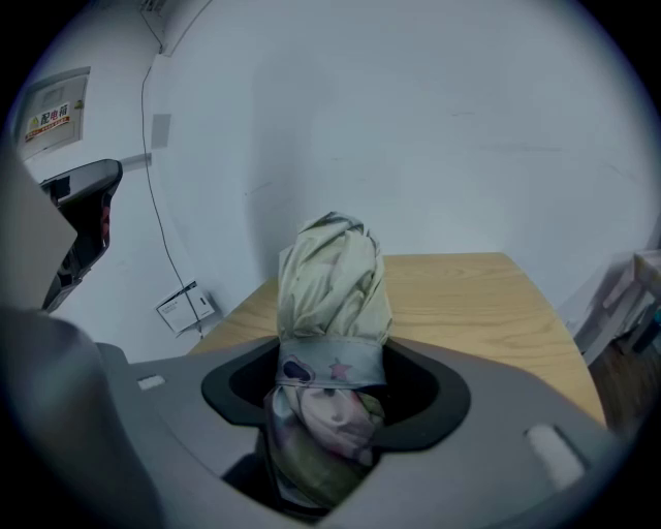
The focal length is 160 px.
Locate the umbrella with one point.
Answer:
(333, 300)

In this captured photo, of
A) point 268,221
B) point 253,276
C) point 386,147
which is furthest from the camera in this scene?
point 253,276

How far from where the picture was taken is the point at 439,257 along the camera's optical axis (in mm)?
303

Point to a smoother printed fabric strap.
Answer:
(331, 367)

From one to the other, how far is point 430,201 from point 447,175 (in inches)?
2.58

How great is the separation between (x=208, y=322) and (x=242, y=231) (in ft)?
2.924

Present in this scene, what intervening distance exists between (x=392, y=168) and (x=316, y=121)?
0.205 metres

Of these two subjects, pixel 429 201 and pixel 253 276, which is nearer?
pixel 429 201

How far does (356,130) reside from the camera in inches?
10.52

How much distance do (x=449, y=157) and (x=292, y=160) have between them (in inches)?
14.01

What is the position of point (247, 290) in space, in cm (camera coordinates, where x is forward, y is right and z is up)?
(73.9, -43.8, -15.4)

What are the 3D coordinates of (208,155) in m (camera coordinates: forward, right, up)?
(0.435, -0.478, 0.408)

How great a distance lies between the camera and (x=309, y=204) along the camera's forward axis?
39.4cm

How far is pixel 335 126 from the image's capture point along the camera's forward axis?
0.277 m

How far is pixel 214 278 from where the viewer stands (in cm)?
83.5

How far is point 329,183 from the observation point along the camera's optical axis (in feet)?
1.138

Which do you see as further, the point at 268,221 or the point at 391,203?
the point at 268,221

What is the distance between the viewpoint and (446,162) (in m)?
0.232

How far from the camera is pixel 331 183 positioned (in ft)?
1.135
